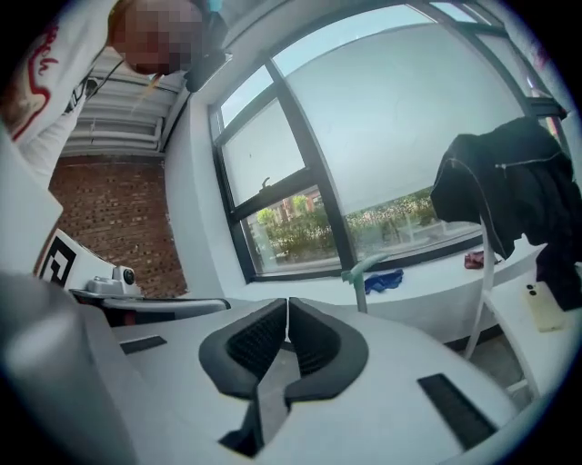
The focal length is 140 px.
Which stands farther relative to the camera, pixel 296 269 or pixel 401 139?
pixel 296 269

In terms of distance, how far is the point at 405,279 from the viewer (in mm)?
498

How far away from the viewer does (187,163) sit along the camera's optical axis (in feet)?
3.646

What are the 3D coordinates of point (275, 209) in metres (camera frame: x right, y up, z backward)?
(-0.108, 0.155, -1.075)

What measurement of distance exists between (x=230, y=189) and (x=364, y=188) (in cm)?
114.6

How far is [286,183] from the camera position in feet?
3.008

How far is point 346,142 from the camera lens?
714mm

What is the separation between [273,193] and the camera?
995 mm

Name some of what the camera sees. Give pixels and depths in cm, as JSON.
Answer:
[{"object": "blue cloth", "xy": [384, 280], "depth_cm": 53.6}]

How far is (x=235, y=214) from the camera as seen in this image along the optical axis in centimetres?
124.2

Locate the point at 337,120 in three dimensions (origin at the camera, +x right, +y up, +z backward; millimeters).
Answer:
(313, 693, -710)

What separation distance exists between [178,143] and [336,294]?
2201 mm

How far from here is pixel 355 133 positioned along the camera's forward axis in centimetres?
68.0

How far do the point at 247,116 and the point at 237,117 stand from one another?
137mm

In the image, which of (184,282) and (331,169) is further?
(184,282)

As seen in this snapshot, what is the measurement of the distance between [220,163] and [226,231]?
691 millimetres

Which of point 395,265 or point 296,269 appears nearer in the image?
point 395,265

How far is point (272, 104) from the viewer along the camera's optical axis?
2.966 feet
